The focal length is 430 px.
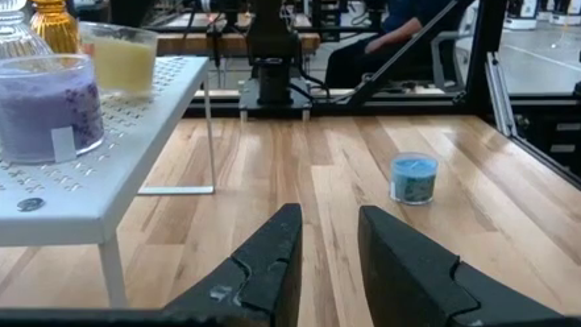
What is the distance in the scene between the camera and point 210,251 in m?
0.402

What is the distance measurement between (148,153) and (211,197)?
0.273 meters

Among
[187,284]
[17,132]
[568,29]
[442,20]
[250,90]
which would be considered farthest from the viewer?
[568,29]

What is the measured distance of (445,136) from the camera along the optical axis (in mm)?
686

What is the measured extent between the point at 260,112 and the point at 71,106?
0.555 meters

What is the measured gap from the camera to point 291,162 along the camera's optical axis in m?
0.583

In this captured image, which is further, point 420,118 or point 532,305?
point 420,118

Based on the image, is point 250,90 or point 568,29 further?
point 568,29

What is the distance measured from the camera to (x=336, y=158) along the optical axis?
1.963 feet

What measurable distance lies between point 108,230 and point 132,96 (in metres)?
0.160

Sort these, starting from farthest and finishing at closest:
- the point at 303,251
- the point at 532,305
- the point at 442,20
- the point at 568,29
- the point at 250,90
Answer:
the point at 568,29 → the point at 250,90 → the point at 442,20 → the point at 303,251 → the point at 532,305

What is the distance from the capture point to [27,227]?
161mm

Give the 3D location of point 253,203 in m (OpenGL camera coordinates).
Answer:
(-0.041, -0.045, -0.483)

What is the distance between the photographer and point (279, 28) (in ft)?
2.201

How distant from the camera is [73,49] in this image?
33.2 cm

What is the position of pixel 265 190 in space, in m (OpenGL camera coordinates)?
(-0.030, -0.032, -0.510)

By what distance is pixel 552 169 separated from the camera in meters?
0.573

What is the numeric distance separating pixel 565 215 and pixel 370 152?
25.4 cm

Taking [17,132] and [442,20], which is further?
[442,20]

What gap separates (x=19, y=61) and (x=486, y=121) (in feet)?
2.379

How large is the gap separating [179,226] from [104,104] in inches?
7.15

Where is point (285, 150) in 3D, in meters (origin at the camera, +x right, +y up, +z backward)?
(-0.007, 0.018, -0.622)

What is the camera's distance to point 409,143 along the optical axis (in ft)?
2.144
